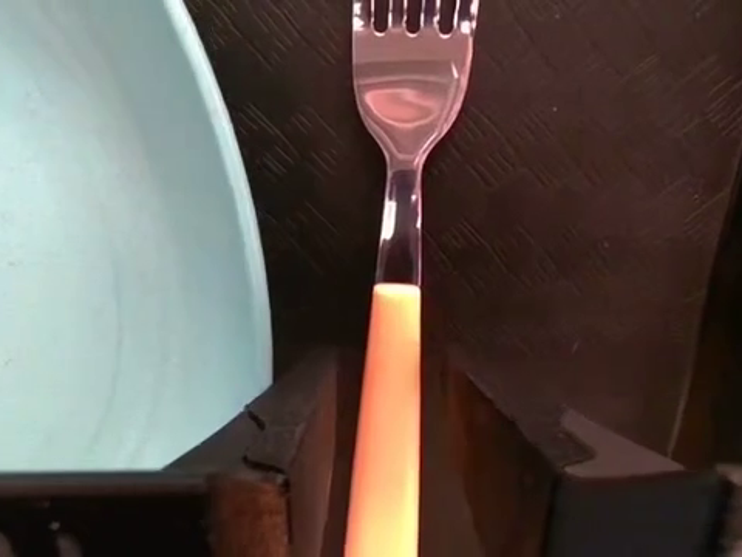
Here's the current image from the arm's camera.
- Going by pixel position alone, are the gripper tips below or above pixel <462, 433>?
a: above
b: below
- a
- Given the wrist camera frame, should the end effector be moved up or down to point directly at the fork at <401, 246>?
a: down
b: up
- b
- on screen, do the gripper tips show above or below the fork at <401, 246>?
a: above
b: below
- b
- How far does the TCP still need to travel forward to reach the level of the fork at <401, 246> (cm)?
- 1.1 cm
